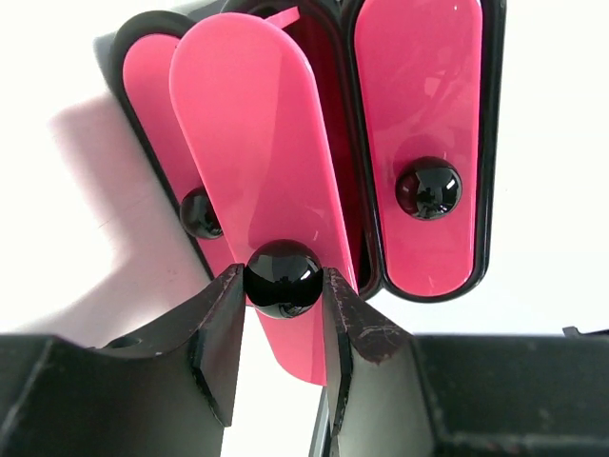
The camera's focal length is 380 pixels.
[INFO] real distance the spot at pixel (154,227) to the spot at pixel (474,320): 61cm
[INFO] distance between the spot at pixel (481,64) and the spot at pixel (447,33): 2cm
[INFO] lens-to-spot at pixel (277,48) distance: 11cm
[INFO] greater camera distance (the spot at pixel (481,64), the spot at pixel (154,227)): The spot at pixel (154,227)
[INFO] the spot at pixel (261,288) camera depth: 14cm
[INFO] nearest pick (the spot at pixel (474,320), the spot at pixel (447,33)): The spot at pixel (447,33)
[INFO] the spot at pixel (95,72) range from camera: 18cm
